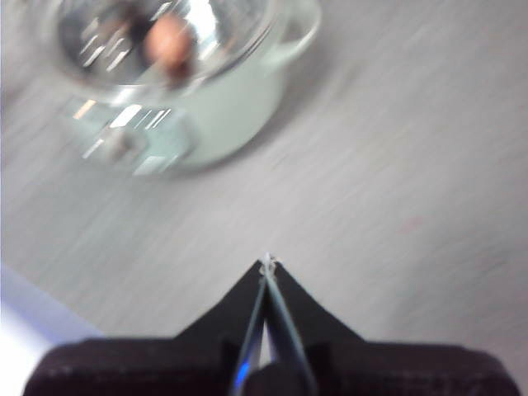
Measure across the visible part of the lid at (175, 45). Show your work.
Physical size: about 19.9 cm
Edges: (44, 45), (257, 45)
Size in the image = 257 - 44 = 213 px
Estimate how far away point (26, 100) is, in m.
0.481
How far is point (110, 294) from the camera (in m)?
0.373
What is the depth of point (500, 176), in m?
0.413
